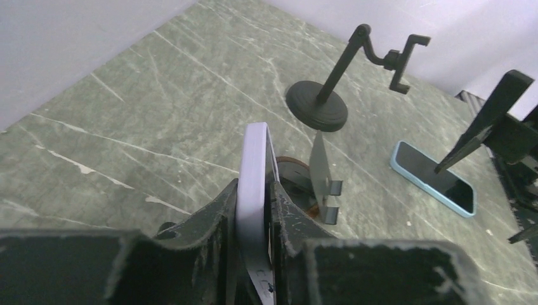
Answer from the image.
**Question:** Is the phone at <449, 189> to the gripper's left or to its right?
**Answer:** Right

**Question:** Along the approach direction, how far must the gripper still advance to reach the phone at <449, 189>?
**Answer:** About 15.7 cm

